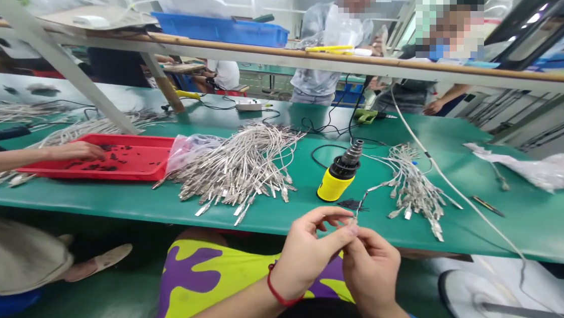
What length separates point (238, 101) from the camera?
3.375ft

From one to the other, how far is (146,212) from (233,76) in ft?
6.691

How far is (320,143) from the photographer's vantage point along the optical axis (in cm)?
78.5

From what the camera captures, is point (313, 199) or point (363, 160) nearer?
point (313, 199)

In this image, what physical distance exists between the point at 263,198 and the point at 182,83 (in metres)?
2.783

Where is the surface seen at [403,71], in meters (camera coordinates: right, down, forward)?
(0.327, -0.313, 0.400)

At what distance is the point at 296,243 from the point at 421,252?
1.286 meters

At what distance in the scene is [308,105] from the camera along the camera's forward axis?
3.811 ft

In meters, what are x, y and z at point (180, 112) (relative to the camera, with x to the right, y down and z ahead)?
(-0.593, -0.362, 1.007)

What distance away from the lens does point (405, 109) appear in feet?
4.027

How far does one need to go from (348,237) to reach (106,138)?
994 mm

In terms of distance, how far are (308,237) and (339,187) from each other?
0.811 ft

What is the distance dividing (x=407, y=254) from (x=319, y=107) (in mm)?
1461

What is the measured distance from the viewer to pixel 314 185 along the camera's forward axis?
56.0 cm

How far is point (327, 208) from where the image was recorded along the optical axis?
228 mm

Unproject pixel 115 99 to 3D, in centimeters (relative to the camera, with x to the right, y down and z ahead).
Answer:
(-109.7, -52.3, 117.4)

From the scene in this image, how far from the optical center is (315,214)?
0.741 ft

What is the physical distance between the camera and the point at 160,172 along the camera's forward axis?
0.551 metres

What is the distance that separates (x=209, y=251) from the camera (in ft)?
1.553
